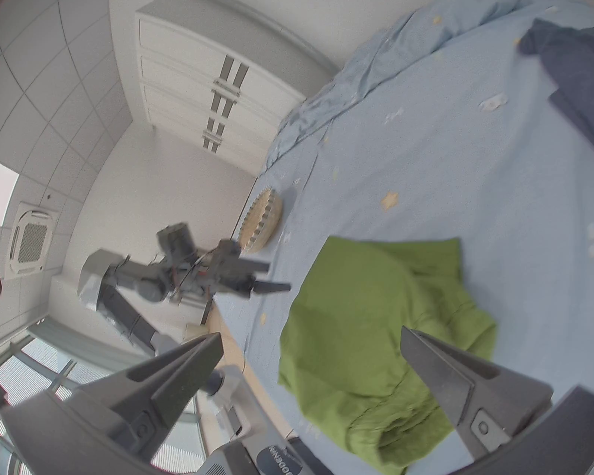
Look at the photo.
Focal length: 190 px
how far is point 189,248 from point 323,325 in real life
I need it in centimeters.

25

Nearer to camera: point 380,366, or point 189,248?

point 380,366

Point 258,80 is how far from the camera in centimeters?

114

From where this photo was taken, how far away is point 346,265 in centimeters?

29

